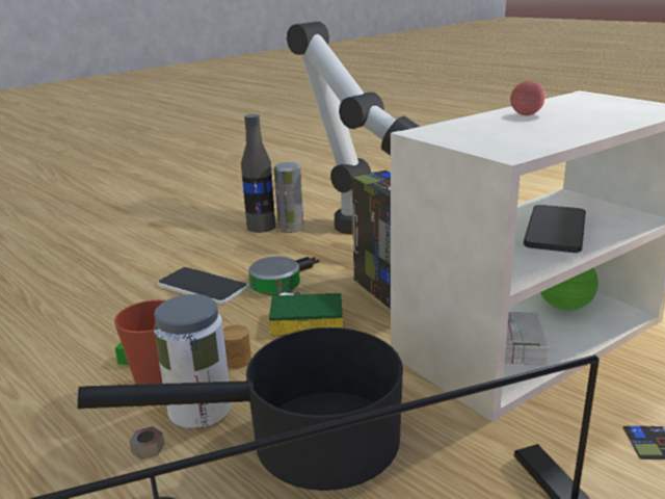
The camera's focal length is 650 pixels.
I'd like the distance from the camera to the nut located at x=147, y=443. Measure in centimetres. Leave out the unit.
Answer: 72.4
The bottle located at x=257, y=180 and the can located at x=274, y=276: which is further from the camera?
Answer: bottle
Say which is nearer to the lens: pixel x=106, y=268 or pixel x=410, y=201.
Answer: pixel x=410, y=201
Which is the more faraway one, pixel x=232, y=349 or pixel x=264, y=411?
Answer: pixel x=232, y=349
How much distance separates the camera from pixel x=600, y=296? Measure in centimetres. Leave out the unit.
Answer: 100.2
